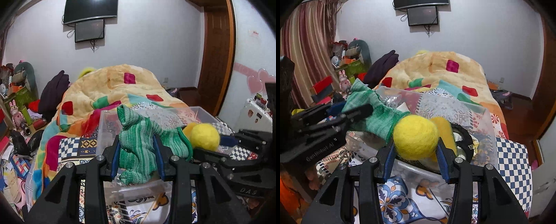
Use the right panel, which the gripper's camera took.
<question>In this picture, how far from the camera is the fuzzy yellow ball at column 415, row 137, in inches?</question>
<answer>approximately 3.6 inches</answer>
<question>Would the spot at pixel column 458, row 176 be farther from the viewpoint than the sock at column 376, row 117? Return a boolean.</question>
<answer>false</answer>
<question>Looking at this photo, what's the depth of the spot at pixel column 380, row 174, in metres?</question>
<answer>approximately 0.063 metres</answer>
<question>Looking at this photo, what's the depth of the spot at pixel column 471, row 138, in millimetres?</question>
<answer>approximately 147 millimetres</answer>
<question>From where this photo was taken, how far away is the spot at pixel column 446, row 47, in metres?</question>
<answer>approximately 1.202 metres</answer>
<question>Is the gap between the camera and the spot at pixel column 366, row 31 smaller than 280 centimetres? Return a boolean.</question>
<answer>true</answer>
